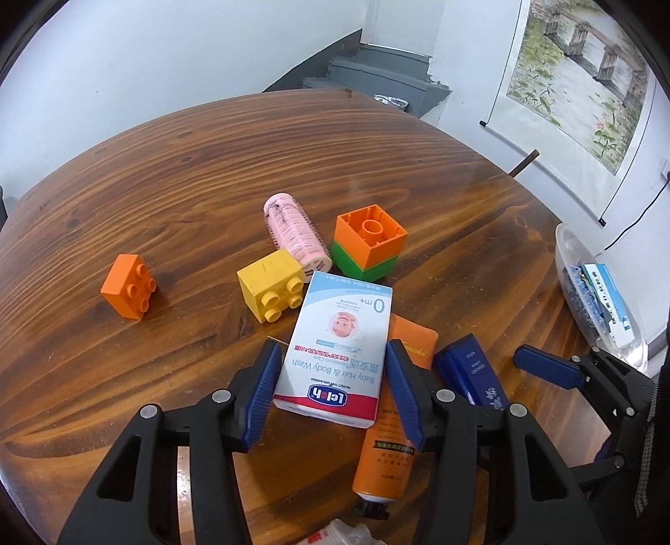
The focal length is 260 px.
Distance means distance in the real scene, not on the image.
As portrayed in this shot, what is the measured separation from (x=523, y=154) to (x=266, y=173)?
128.5cm

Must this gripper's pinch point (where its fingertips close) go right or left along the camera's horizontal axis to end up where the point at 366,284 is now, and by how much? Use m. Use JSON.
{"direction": "right", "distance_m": 0.020}

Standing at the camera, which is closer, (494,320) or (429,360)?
(429,360)

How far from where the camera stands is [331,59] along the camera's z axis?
142.7 cm

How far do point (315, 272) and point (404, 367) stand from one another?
0.07m

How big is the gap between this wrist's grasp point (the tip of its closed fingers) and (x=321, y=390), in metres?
0.03

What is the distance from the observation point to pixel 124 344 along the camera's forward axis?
0.412 feet

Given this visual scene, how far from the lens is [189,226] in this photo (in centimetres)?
19.4

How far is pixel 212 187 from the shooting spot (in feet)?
0.76

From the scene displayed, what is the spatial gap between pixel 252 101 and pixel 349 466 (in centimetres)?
62.7

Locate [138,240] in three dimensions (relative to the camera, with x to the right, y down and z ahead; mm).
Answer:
(-170, -36, 180)

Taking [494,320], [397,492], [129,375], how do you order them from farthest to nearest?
[494,320] → [129,375] → [397,492]

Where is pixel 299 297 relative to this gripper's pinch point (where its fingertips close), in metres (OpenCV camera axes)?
(-0.018, -0.024, 0.019)

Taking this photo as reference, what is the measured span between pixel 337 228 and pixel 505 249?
0.19 metres

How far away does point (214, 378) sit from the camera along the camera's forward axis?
0.411ft

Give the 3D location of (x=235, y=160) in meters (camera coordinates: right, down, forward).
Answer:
(-0.112, -0.143, 0.268)

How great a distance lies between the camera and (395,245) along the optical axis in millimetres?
151

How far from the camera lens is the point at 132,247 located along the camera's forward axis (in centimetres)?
17.4

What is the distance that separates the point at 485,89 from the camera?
85.9cm

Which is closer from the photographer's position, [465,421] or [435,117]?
[465,421]

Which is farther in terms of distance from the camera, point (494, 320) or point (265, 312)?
point (494, 320)

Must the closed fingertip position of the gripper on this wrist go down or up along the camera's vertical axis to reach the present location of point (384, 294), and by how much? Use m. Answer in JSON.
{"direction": "up", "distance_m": 0.027}

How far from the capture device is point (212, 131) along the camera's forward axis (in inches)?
12.96

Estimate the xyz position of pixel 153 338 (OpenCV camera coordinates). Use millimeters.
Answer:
(-112, 37, 132)

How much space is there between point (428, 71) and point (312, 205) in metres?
1.62

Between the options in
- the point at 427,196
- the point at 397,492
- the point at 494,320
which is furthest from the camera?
the point at 427,196

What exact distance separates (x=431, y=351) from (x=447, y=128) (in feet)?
5.04
